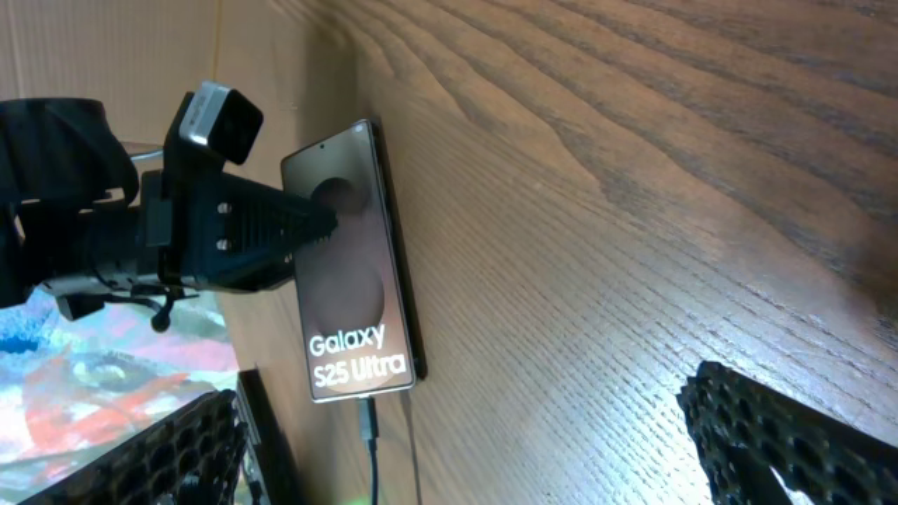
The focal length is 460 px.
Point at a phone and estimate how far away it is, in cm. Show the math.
Location: (357, 338)
Opposite edges: (331, 137), (365, 395)
Size in pixels = √((365 − 331)² + (395 − 137)²) = 260 px
Physical size ≈ 16.4 cm
Depth = focal length × physical size ÷ size in pixels = 460 × 16.4 ÷ 260 = 29.0 cm
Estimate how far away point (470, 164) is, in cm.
21.4
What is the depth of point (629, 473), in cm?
15.3
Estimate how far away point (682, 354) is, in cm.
13.8
